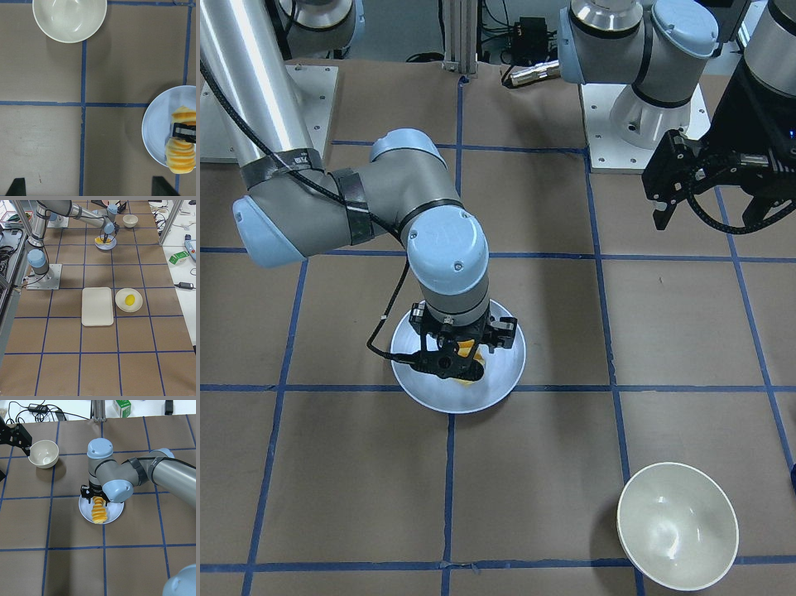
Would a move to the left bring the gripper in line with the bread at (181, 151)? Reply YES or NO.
NO
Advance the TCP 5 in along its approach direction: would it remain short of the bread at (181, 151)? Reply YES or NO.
YES
